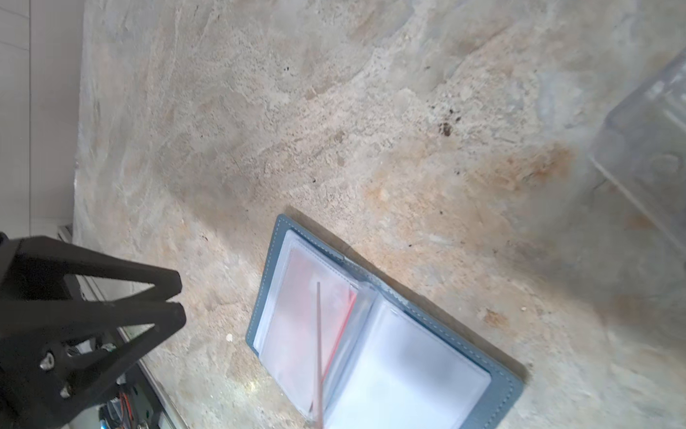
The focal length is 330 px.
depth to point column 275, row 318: 22 cm.
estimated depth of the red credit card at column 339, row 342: 19 cm.
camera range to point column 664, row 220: 12 cm.
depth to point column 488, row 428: 14 cm.
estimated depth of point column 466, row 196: 16 cm.
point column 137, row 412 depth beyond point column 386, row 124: 16 cm.
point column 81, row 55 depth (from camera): 50 cm.
